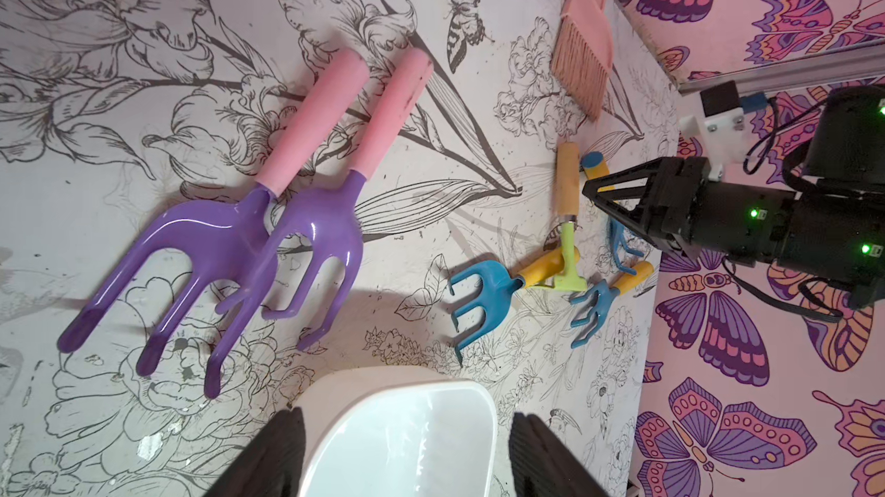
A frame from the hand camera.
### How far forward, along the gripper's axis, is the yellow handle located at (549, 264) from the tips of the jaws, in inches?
~10.5 in

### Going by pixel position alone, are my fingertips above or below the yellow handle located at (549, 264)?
Below

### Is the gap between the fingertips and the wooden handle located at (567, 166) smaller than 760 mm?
Yes

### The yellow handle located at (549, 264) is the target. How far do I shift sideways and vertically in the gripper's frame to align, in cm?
Right by 15.3 cm, down by 11.3 cm

